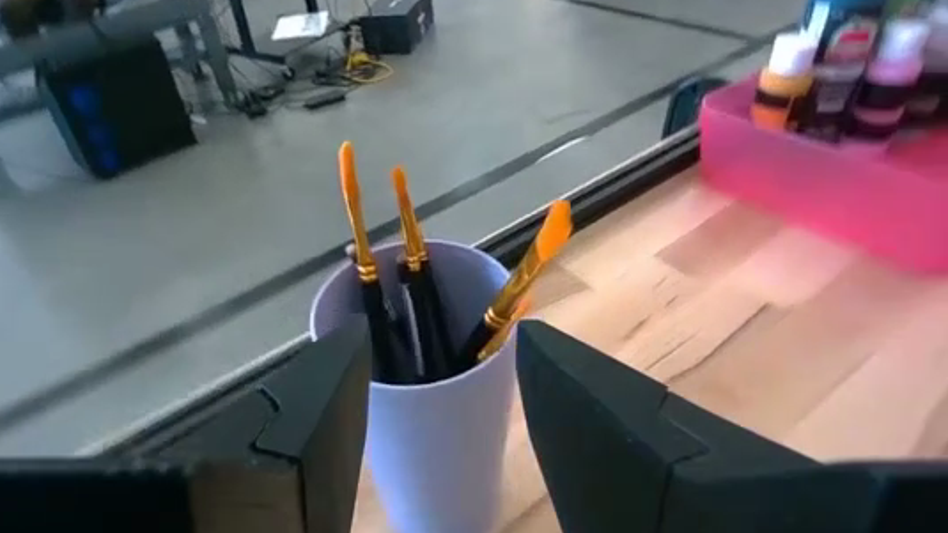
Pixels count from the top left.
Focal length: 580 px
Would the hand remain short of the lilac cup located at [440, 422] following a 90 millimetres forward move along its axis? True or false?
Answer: false
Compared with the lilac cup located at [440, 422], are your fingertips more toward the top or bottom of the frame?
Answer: top
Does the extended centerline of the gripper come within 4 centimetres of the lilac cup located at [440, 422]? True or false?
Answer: false
